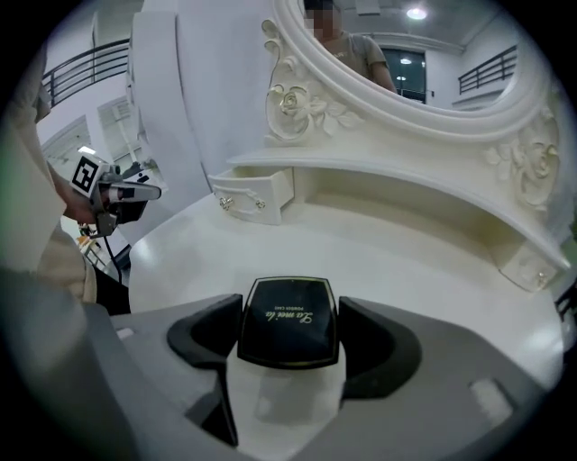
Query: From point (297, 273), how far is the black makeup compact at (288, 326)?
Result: The 3D distance between point (297, 273) and the black makeup compact at (288, 326) comes to 5.9 cm.
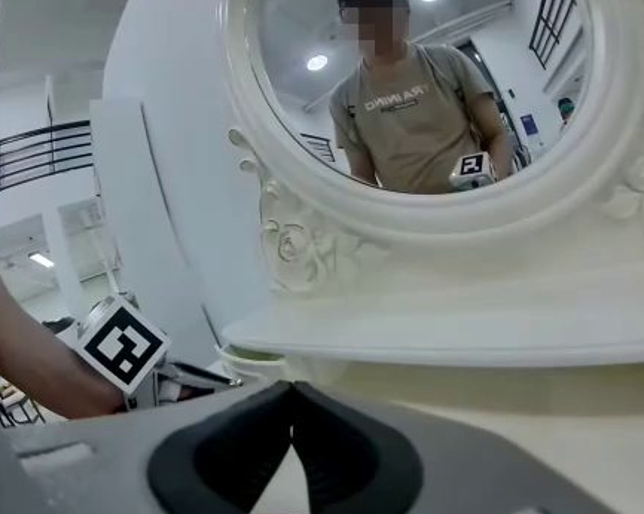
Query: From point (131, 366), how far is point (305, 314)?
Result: The 3D distance between point (131, 366) and point (305, 314) comes to 21.6 cm.
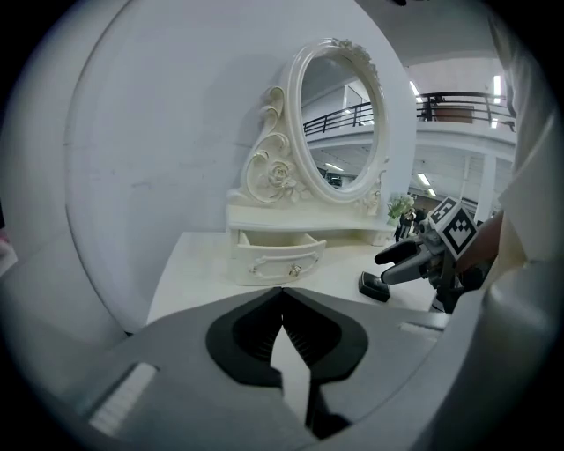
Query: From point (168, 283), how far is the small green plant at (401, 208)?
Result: The 3D distance between point (168, 283) and the small green plant at (401, 208) comes to 94.7 cm.
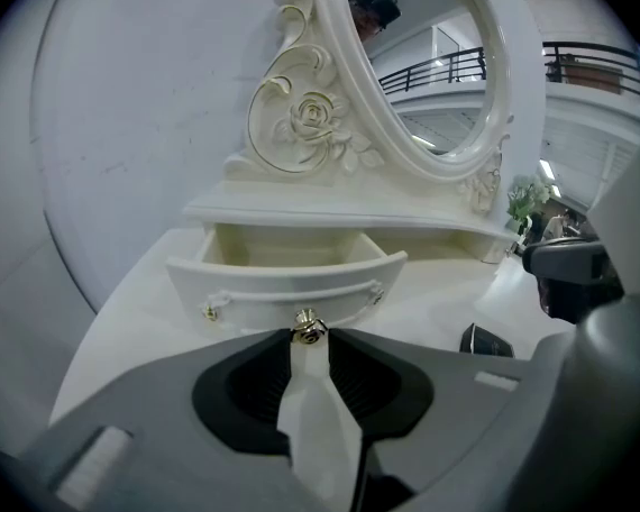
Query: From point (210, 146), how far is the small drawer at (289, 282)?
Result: The 3D distance between point (210, 146) and the small drawer at (289, 282) comes to 27.9 cm.
